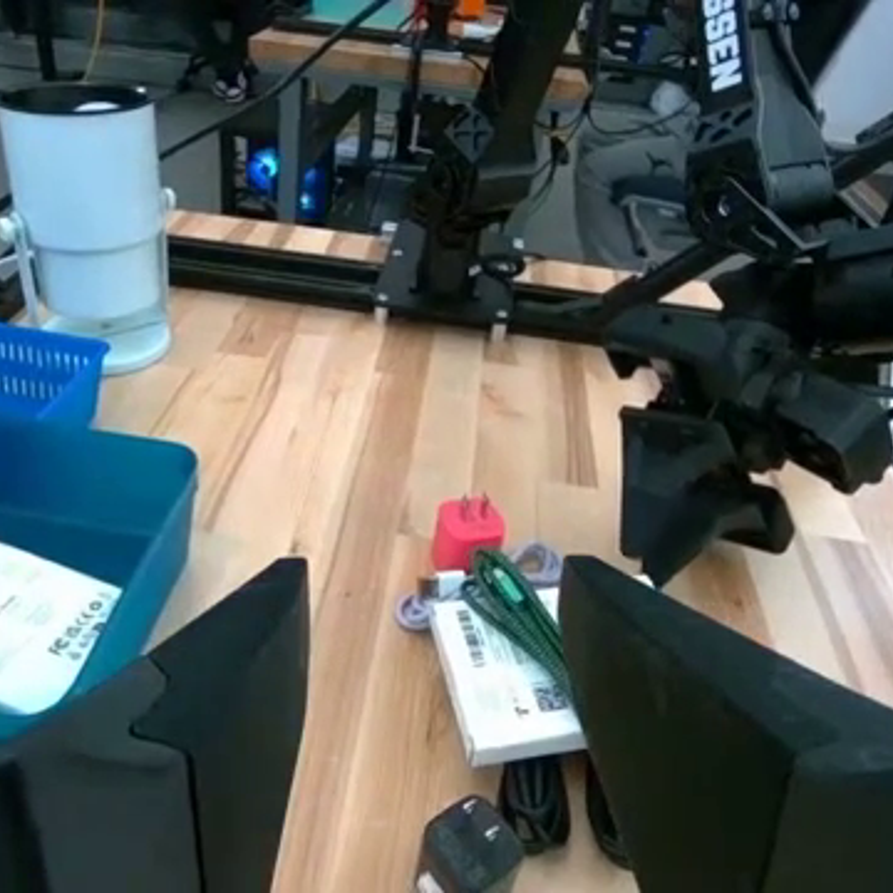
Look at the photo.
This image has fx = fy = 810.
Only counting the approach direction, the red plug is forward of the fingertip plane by thirty-two centimetres.
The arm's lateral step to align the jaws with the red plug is five centimetres right.
